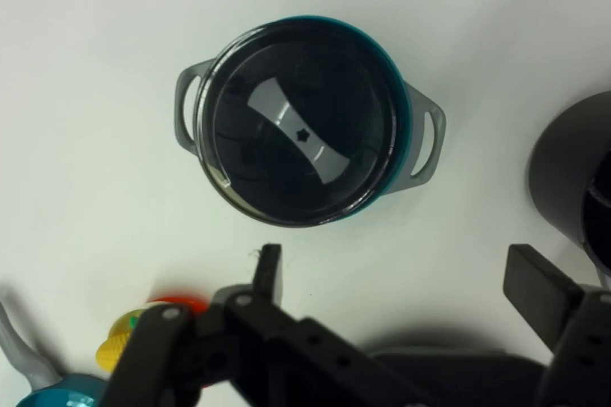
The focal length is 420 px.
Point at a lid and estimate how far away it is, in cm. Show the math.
Position in the image: (298, 126)
Endpoints: (197, 110), (396, 131)
Size in pixels = √((396 − 197)² + (131 − 110)²) = 200 px
Real size ≈ 10.7 cm
Depth = focal length × real size ÷ size in pixels = 420 × 10.7 ÷ 200 = 22.5 cm
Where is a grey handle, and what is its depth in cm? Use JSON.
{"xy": [27, 360], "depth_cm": 36.0}
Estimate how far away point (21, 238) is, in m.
0.350
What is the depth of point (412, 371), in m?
0.090
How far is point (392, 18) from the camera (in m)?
0.286
